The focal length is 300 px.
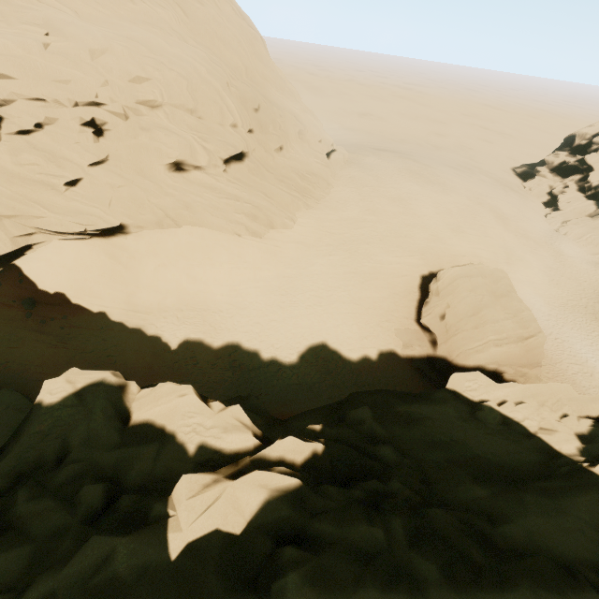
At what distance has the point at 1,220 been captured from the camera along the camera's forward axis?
17500 mm

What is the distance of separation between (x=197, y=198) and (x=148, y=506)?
2283cm

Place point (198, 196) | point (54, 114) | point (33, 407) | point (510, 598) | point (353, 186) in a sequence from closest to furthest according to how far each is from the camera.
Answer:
1. point (510, 598)
2. point (33, 407)
3. point (54, 114)
4. point (198, 196)
5. point (353, 186)

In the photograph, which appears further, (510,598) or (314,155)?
(314,155)

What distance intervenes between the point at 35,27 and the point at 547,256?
53.8m

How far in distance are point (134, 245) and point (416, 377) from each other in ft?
77.3

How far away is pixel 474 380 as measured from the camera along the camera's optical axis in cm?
1392

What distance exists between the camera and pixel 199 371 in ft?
66.1

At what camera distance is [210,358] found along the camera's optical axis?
2091 centimetres

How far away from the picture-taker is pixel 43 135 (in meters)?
18.5

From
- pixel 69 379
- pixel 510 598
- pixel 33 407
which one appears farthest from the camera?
pixel 69 379

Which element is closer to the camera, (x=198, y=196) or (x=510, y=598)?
(x=510, y=598)

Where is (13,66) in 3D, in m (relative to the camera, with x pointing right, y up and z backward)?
(-15.96, 12.98, -16.72)

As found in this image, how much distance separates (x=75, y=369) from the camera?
8742 mm

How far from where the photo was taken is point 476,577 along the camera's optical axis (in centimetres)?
645

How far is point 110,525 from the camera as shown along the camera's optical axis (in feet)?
16.4

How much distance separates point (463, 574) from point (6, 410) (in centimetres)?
1727

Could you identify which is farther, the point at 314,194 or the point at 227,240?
the point at 314,194

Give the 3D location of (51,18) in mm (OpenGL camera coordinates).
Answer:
(-14826, 16844, -17938)

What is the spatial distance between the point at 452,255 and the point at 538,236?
21495mm

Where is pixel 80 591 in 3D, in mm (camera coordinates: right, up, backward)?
(-3047, -4078, -4176)

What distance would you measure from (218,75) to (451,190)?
3320cm

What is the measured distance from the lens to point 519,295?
31.7 meters
